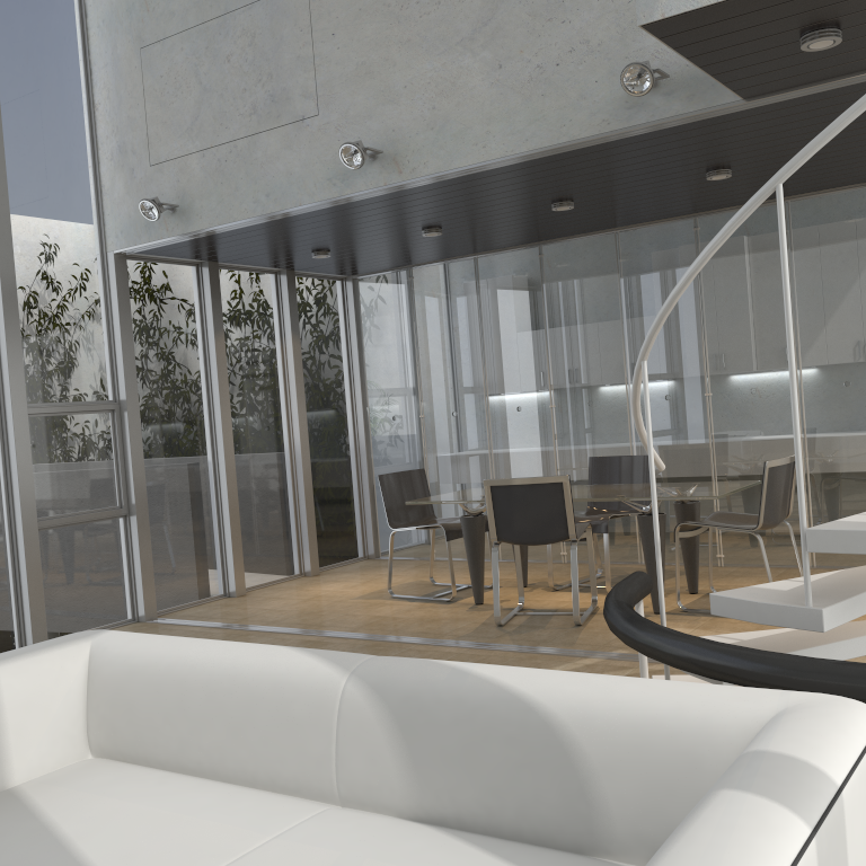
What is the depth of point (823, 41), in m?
3.846
